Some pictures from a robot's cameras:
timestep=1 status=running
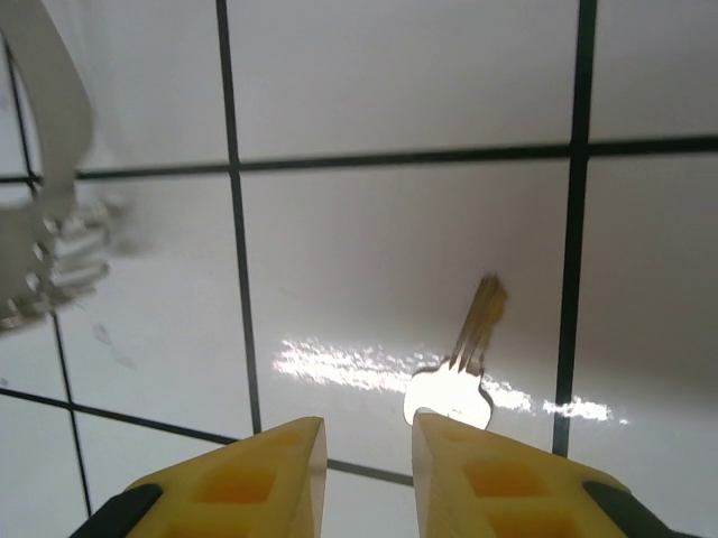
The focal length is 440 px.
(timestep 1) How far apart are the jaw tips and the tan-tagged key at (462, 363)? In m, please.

0.045 meters.

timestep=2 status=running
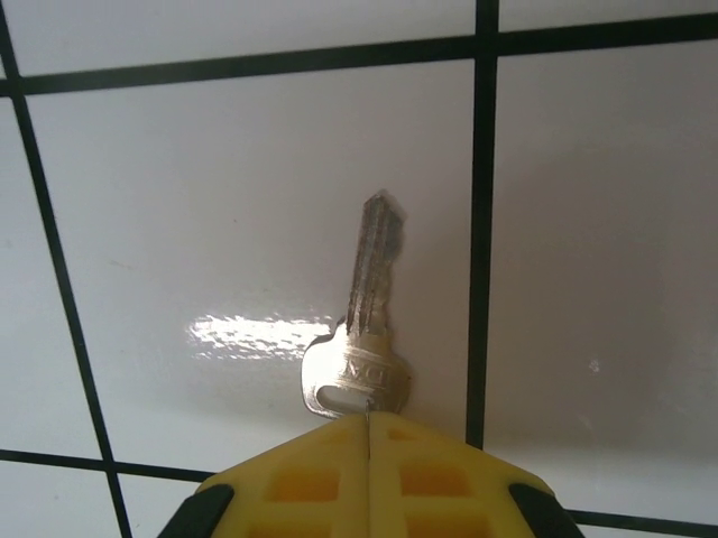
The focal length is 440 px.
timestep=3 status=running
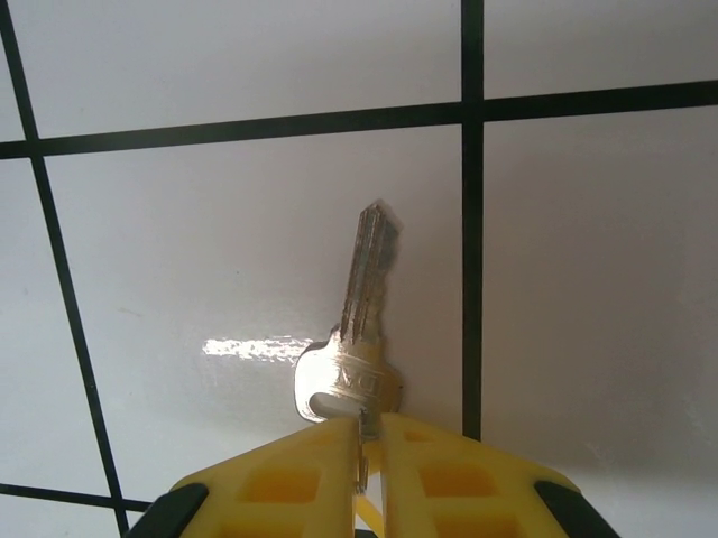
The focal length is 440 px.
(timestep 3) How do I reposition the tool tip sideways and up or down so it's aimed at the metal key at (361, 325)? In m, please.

0.001 meters to the left and 0.019 meters up.

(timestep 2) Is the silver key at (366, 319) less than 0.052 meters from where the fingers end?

Yes.

